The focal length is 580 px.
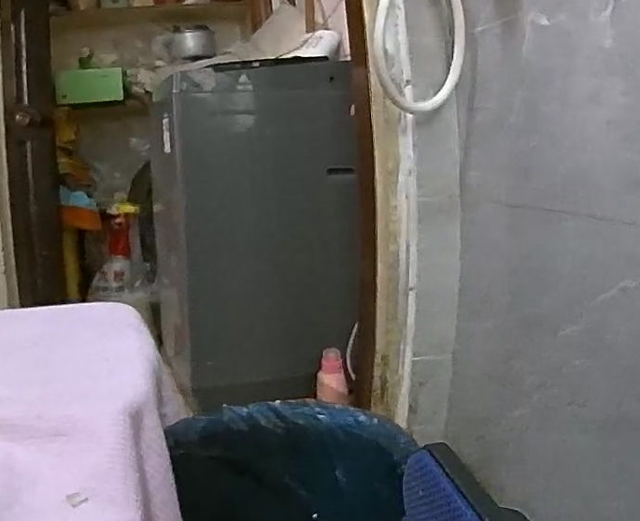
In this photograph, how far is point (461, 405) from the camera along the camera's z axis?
3.526 ft

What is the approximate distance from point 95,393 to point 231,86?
1035 mm

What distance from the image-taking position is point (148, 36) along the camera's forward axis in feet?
6.707

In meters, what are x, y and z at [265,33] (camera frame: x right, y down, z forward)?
(-0.158, -0.802, 1.928)

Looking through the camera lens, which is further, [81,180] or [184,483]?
[81,180]

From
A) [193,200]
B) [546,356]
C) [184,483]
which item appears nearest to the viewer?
[184,483]

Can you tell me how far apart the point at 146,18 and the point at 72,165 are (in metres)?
0.725

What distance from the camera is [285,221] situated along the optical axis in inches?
53.86

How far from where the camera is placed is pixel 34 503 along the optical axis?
254 mm

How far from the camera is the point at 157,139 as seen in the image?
1479 mm

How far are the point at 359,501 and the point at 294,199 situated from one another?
0.895 m

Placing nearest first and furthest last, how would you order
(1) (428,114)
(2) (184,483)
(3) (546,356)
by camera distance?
1. (2) (184,483)
2. (3) (546,356)
3. (1) (428,114)

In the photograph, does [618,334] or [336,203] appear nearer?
[618,334]

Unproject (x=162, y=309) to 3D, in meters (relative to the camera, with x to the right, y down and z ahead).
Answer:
(-0.475, 0.147, 1.687)

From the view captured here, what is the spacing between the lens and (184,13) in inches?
81.69

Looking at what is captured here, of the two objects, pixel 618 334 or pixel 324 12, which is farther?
pixel 324 12

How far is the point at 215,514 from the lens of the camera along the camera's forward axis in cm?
57.5

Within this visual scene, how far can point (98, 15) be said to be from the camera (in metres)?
1.942

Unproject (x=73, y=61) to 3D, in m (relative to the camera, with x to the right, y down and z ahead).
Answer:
(-0.872, -0.751, 1.890)

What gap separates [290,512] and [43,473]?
0.388 meters

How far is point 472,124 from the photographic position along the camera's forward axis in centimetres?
98.6

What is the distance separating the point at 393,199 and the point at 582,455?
1.802ft

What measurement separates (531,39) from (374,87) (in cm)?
33.0
